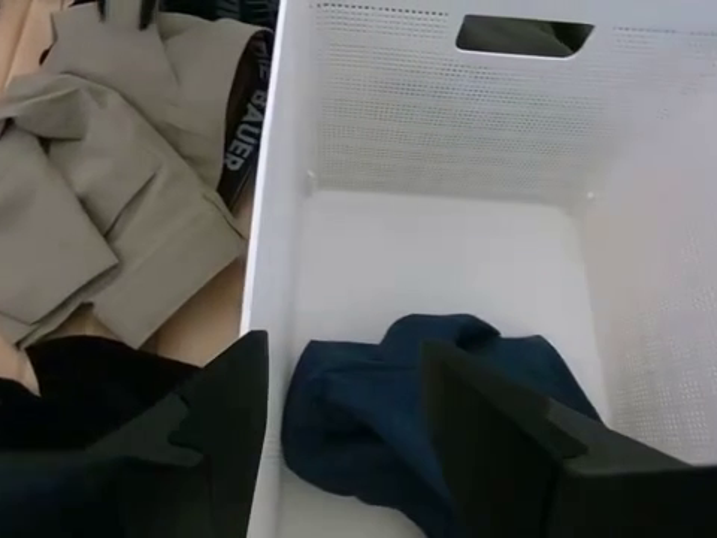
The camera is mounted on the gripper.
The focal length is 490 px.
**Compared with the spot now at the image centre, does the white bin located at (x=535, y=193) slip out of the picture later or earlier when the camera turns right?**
Later.

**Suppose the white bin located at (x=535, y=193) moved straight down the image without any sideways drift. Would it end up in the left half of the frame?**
No.

